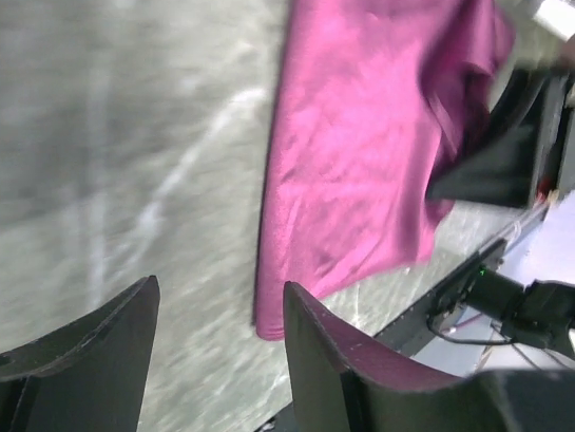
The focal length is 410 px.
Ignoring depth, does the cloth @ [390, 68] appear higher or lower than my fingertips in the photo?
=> The cloth @ [390, 68] is higher in the photo.
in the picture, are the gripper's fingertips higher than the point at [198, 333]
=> Yes.
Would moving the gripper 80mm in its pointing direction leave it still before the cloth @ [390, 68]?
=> Yes
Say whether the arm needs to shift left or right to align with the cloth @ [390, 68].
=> Confirmed: right.
